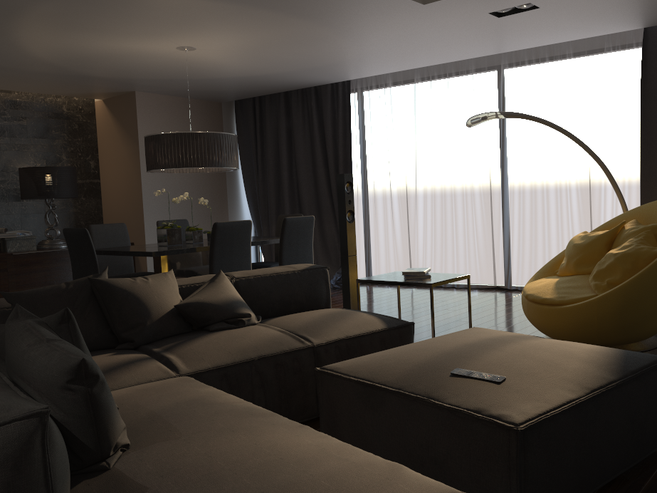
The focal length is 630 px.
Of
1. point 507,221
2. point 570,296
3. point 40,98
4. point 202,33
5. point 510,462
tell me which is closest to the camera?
point 510,462

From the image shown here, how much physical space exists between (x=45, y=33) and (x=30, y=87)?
2.43m

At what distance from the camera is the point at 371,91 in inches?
303

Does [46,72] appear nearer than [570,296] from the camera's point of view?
No

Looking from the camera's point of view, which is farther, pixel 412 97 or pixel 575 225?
pixel 412 97

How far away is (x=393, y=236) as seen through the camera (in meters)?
7.75

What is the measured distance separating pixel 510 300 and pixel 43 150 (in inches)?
228

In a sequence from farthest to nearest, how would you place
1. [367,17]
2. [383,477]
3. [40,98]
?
[40,98], [367,17], [383,477]

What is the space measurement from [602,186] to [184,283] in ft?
14.6

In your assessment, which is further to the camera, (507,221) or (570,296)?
(507,221)

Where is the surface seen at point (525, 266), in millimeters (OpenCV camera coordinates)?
(2155, 224, 6689)

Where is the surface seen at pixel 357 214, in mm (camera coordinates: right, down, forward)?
(380, -418, 8066)

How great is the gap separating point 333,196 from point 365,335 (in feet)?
16.0

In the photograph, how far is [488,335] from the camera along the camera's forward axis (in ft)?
9.25

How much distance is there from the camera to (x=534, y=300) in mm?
4172

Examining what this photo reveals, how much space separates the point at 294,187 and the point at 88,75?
282 cm

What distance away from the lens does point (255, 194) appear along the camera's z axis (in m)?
8.97

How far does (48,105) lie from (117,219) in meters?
1.57

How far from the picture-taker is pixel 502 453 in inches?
74.0

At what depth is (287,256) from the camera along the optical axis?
538 cm

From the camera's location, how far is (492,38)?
18.2 ft

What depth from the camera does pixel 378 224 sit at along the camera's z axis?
7.80 m

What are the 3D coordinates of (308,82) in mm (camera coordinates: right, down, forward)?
(-231, -1945, 7478)
